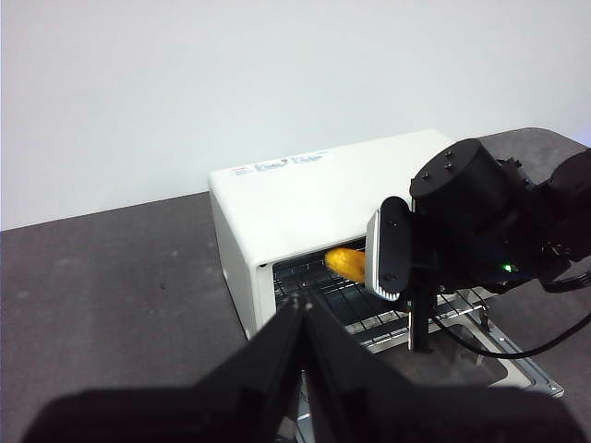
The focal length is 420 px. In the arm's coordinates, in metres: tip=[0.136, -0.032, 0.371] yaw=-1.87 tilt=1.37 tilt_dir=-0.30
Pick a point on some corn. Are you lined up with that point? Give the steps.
Corn: pixel (347, 264)
Going straight down, the gripper lands: below the picture
Error right in the picture ≈ 0.035 m
Error up in the picture ≈ 0.194 m
Picture right, in the arm's axes = (cos(yaw), sin(yaw)) = (cos(-1.87), sin(-1.87)) = (-0.295, -0.956)
Picture up, in the arm's axes = (-sin(yaw), cos(yaw)) = (0.956, -0.295)
Move = error right * picture right + error up * picture up = 0.035 * (-0.295, -0.956) + 0.194 * (0.956, -0.295) = (0.175, -0.091) m
Goal = tip + move = (0.136, -0.032) + (0.175, -0.091) = (0.311, -0.123) m
Length of the move = sqrt(0.175^2 + (-0.091)^2) = 0.197 m
Lined up (within 0.02 m)? 0.197 >= 0.02, so no
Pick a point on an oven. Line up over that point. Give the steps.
Oven: pixel (305, 198)
Going straight down, the gripper lands: below the picture
Error right in the picture ≈ 0.001 m
Error up in the picture ≈ 0.342 m
Picture right, in the arm's axes = (cos(yaw), sin(yaw)) = (cos(-1.87), sin(-1.87)) = (-0.295, -0.956)
Picture up, in the arm's axes = (-sin(yaw), cos(yaw)) = (0.956, -0.295)
Move = error right * picture right + error up * picture up = 0.001 * (-0.295, -0.956) + 0.342 * (0.956, -0.295) = (0.327, -0.102) m
Goal = tip + move = (0.136, -0.032) + (0.327, -0.102) = (0.463, -0.134) m
Length of the move = sqrt(0.327^2 + (-0.102)^2) = 0.343 m
Lined up already (within 0.02 m)? 0.343 >= 0.02, so no
